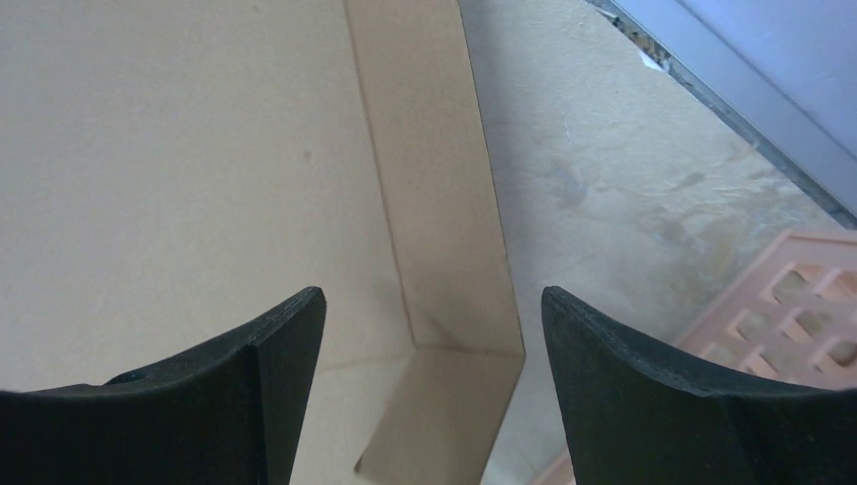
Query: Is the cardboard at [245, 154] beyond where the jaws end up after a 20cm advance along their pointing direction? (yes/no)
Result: no
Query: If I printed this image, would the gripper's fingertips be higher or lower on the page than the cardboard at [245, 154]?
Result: lower
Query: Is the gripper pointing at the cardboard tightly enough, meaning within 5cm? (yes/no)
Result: no
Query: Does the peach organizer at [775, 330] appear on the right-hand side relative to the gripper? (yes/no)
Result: yes
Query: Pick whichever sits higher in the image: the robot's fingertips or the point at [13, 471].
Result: the robot's fingertips
